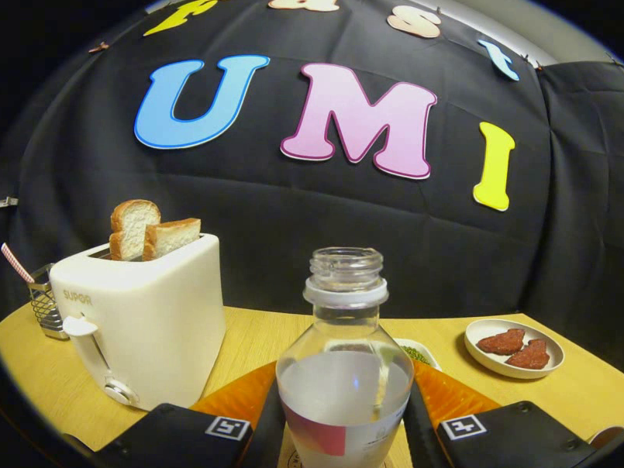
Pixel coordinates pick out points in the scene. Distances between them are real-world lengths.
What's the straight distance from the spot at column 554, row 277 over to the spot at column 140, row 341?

1.092 meters.

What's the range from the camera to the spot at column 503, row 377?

0.220 meters.

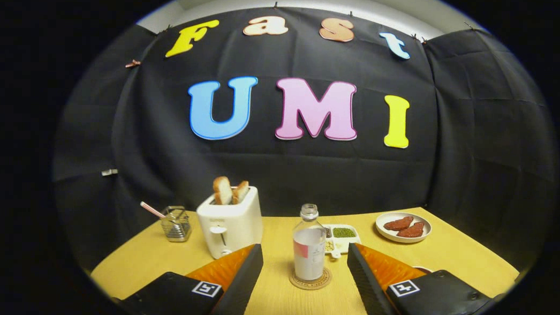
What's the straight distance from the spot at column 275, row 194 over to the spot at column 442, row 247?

0.634 meters.

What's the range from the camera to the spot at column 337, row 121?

0.689 meters.

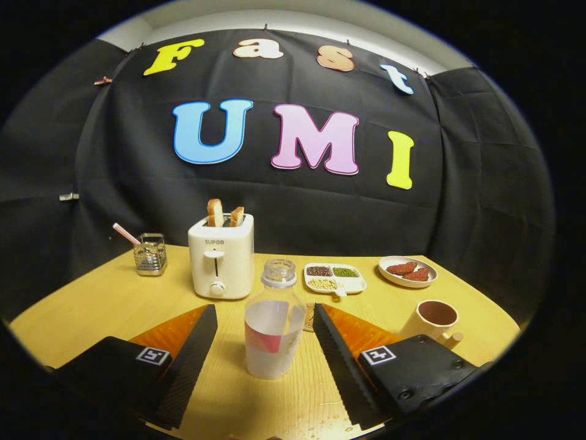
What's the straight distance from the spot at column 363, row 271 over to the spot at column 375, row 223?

0.327 meters.

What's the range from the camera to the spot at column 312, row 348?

0.231 meters.

